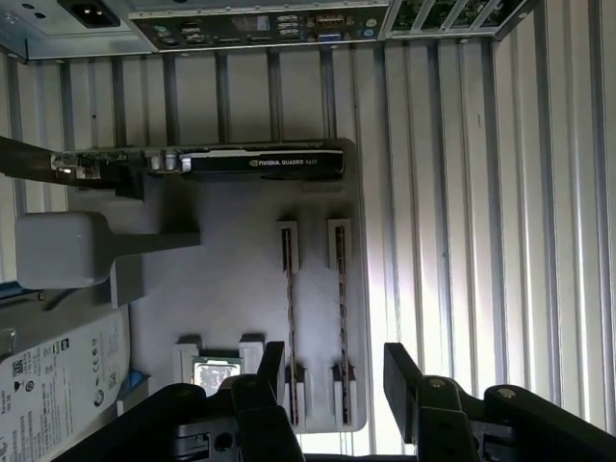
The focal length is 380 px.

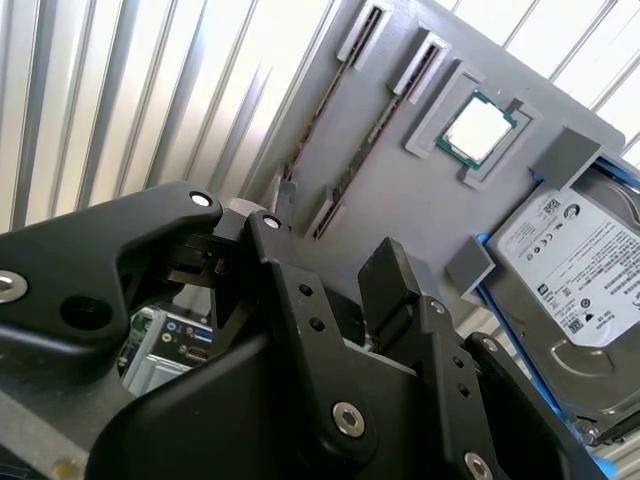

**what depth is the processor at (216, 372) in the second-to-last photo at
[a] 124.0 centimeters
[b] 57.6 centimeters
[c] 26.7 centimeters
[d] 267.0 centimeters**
c

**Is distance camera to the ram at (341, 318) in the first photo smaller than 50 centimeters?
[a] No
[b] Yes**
b

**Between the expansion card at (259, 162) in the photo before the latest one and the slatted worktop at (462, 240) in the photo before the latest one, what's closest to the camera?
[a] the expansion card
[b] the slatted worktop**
a

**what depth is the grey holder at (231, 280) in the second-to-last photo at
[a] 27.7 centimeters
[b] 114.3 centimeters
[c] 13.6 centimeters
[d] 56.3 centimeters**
a

